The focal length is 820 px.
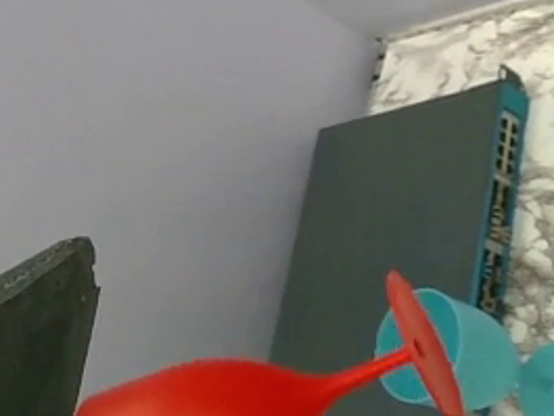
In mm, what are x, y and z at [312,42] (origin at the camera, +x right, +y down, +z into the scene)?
(46, -210, 1035)

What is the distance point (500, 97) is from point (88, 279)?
0.68 metres

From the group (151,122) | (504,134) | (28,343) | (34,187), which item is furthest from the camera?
(151,122)

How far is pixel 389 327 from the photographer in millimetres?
623

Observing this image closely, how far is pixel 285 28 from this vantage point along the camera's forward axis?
3.320ft

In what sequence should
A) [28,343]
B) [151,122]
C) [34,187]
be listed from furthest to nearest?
[151,122] → [34,187] → [28,343]

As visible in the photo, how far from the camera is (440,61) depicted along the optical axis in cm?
93.9

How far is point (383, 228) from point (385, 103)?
0.21 metres

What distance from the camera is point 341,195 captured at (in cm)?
92.9

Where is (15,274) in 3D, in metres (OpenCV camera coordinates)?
(-0.039, 0.010, 0.130)

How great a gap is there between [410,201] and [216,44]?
0.30m

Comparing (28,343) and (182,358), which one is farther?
(182,358)

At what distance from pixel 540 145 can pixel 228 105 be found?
0.37 meters

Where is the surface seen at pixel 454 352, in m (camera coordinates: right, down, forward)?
(0.126, 0.102, 0.578)

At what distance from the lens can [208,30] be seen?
0.95m

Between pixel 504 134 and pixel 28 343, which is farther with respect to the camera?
pixel 504 134

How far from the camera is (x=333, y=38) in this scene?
41.42 inches

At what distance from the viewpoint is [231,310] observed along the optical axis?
3.152 feet

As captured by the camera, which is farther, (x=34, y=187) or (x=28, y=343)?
(x=34, y=187)

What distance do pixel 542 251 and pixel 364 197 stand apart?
0.23 metres

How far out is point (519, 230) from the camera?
2.494 ft

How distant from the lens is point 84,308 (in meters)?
0.15

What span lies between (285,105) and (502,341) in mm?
492
